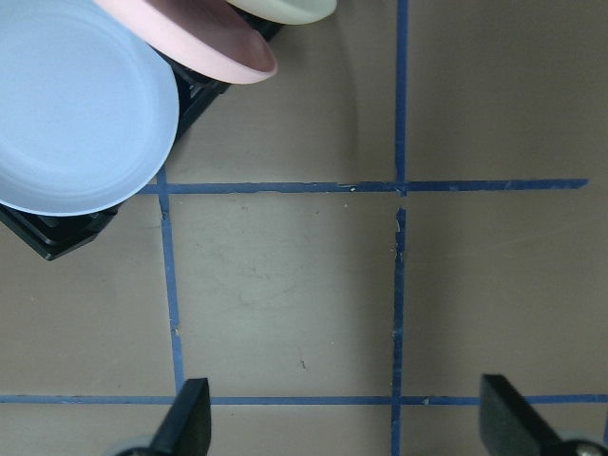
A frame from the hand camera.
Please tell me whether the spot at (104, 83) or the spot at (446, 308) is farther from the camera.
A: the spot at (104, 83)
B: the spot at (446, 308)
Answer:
B
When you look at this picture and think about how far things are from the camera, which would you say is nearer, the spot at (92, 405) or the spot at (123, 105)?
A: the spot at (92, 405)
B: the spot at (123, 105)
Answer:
B
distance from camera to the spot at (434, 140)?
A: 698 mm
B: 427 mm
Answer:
B
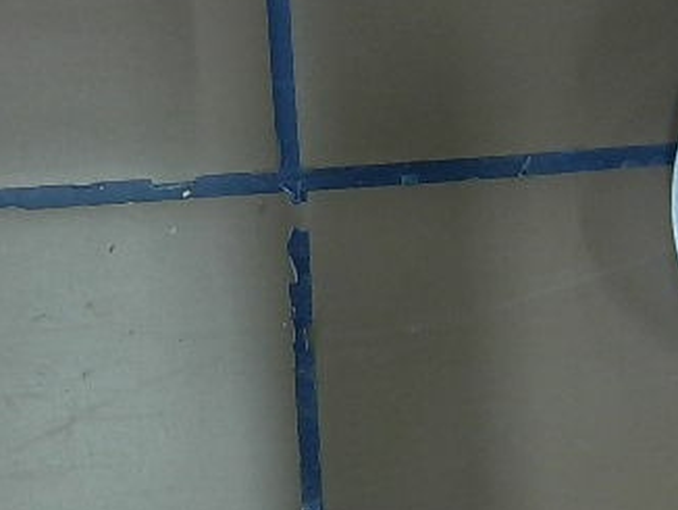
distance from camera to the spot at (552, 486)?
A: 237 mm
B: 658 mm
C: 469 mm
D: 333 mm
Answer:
C
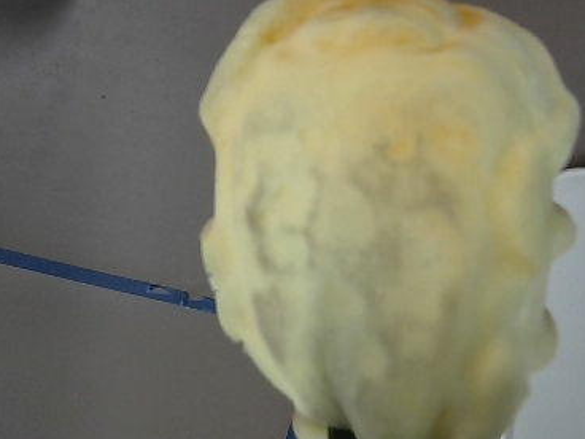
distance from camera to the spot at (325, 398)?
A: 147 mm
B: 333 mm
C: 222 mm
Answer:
A
